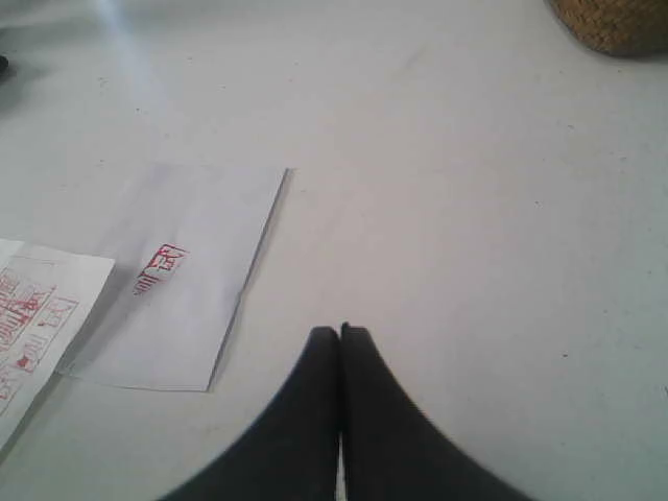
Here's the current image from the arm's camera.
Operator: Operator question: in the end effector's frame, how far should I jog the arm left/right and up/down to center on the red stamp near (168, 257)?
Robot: left: 93 millimeters, down: 45 millimeters
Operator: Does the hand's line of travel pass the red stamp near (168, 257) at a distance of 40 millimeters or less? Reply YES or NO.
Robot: NO
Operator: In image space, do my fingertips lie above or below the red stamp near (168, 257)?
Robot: below
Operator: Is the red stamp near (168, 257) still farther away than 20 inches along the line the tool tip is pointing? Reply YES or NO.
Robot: NO
